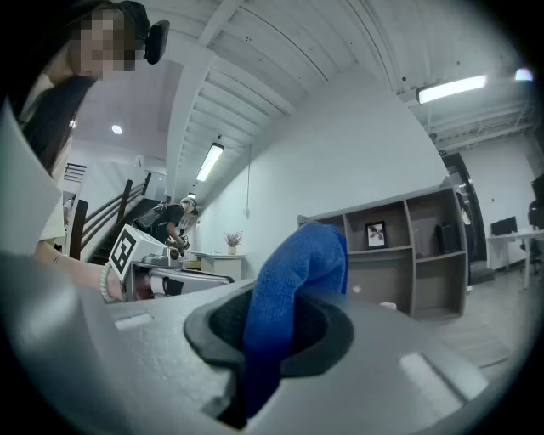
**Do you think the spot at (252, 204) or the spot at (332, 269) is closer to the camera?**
The spot at (332, 269).

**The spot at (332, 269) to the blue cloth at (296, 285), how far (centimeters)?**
4.1 centimetres.

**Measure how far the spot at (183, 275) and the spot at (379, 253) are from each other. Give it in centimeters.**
82.6 centimetres.

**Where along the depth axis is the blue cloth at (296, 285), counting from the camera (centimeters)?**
8.0 centimetres.

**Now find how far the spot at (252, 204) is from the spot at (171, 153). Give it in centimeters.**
185.5 centimetres.

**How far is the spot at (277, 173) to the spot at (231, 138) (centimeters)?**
132.6 centimetres.

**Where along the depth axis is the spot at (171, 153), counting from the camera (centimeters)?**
183.6 centimetres.

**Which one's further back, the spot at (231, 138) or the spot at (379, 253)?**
The spot at (231, 138).

